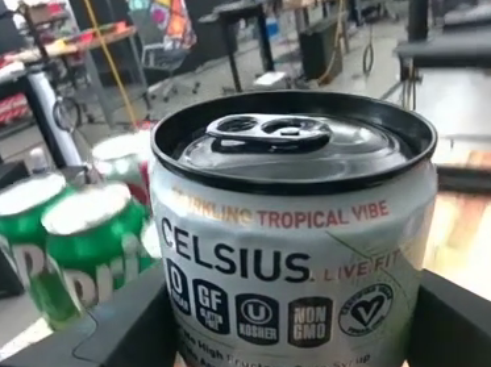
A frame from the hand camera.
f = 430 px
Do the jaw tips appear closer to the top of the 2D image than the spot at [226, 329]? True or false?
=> True
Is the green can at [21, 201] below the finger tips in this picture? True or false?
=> False
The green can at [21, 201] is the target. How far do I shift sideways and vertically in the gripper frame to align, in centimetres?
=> Left 17 cm / down 4 cm
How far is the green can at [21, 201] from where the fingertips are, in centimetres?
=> About 25 cm
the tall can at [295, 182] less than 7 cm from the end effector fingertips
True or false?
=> True
